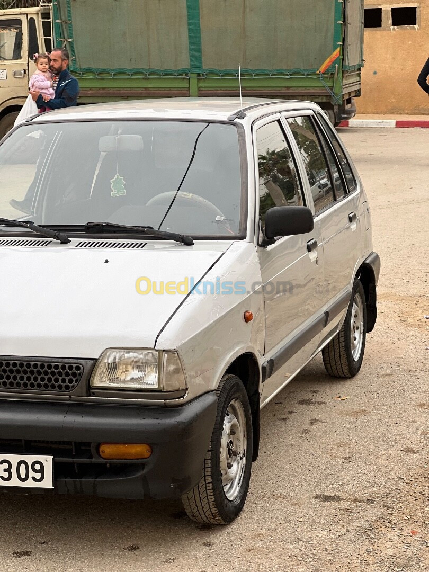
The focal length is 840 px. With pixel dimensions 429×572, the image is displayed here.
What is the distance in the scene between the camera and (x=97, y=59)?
14.7m

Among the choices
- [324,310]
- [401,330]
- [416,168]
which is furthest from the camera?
[416,168]

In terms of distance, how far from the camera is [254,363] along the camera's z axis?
364 cm

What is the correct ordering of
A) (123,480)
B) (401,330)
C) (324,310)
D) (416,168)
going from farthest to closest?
(416,168)
(401,330)
(324,310)
(123,480)

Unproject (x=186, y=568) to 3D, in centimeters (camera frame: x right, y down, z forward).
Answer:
(-10, 105, 311)

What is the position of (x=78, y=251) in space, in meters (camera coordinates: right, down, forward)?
(-0.58, -0.15, 3.56)

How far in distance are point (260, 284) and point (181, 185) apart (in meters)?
0.64

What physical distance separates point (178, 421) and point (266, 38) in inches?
480

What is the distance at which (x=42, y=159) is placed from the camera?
4352 mm

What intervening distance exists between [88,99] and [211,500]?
12.7m

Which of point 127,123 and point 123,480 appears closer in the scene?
point 123,480

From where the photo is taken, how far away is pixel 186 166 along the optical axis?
3994 mm

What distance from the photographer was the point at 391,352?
593 centimetres

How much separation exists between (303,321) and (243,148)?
37.0 inches

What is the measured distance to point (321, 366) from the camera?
5.83 m

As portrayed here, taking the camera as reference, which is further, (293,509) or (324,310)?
(324,310)

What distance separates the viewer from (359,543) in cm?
328

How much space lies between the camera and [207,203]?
384cm

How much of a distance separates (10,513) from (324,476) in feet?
4.71

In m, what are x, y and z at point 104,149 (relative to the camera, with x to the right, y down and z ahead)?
(-0.55, -0.68, 4.16)

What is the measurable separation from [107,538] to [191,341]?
94cm

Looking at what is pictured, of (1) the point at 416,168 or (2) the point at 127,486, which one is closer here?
(2) the point at 127,486

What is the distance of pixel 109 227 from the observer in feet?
12.3
